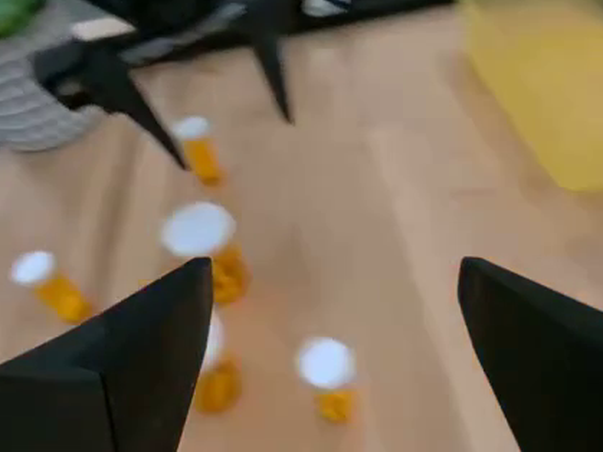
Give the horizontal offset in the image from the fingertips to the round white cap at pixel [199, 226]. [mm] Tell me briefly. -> Approximately 71 mm left.
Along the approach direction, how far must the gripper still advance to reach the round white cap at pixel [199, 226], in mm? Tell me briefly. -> Looks like 186 mm.
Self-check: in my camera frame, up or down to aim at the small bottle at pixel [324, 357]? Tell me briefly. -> In the picture, down.
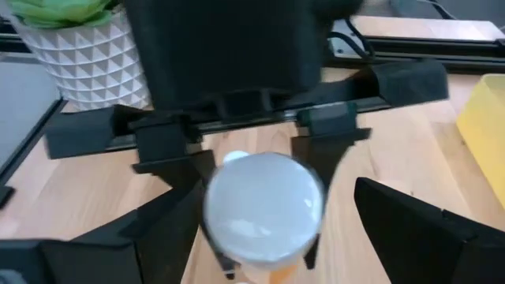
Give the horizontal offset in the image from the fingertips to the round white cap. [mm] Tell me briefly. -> Approximately 7 mm left.
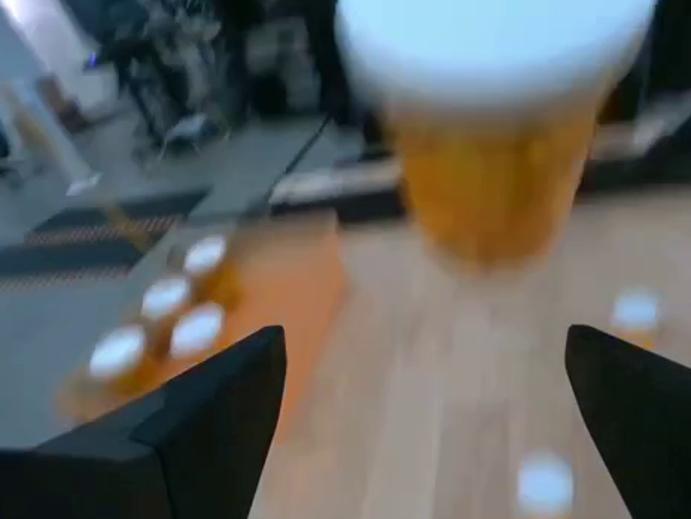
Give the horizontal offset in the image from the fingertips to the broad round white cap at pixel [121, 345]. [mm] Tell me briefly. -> Approximately 238 mm left.
